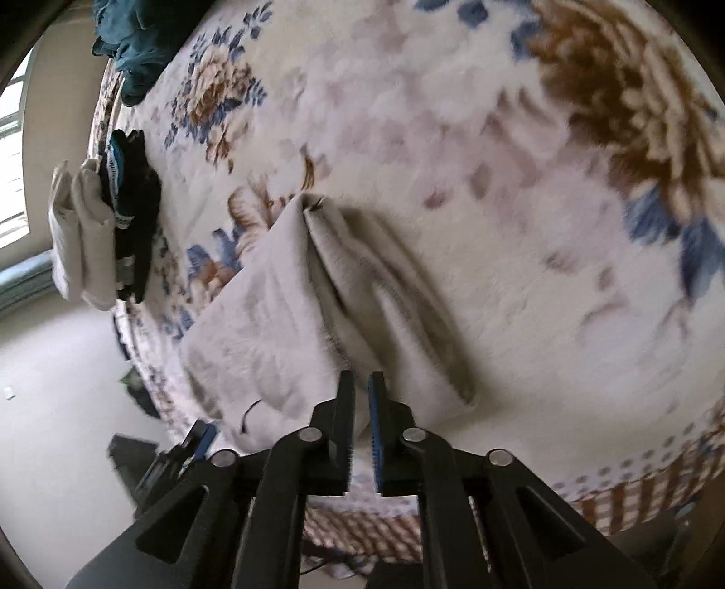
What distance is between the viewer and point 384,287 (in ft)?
0.533

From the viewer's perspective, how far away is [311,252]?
0.168 metres

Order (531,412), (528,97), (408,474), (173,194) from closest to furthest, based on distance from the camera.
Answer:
(408,474) → (528,97) → (531,412) → (173,194)

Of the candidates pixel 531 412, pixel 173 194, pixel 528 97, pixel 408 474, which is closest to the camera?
pixel 408 474

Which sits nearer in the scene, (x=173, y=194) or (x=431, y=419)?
(x=431, y=419)

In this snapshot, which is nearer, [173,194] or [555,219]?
[555,219]

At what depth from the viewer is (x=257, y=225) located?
0.782ft

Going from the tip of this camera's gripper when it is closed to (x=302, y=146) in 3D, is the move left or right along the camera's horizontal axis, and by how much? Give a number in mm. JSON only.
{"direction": "left", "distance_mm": 50}

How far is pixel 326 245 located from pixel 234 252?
6.30 inches

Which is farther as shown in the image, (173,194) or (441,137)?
(173,194)

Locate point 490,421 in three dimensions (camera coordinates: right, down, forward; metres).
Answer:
(0.090, 0.083, 0.175)

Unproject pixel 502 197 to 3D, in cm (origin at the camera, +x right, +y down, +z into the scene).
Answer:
(7.6, -6.1, 13.3)

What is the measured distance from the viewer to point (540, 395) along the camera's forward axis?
151 millimetres

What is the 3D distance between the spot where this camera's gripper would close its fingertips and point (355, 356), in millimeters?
41

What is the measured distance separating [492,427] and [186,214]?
0.416m

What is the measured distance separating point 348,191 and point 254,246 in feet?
0.389

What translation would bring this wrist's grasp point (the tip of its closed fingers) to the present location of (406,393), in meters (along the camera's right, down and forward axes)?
(0.024, 0.018, 0.038)

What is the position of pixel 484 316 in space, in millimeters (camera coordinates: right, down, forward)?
(72, 5, 159)

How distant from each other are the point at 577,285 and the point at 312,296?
0.158 m

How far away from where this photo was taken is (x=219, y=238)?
0.275m

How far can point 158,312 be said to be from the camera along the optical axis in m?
0.445

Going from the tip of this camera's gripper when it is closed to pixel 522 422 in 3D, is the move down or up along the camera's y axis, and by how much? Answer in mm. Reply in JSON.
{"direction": "down", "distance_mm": 45}

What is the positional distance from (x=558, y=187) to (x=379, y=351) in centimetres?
14.6

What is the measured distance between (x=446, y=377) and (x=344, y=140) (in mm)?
169

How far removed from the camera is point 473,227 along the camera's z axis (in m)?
0.148

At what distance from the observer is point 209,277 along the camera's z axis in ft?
1.005

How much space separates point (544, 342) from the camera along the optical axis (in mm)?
143
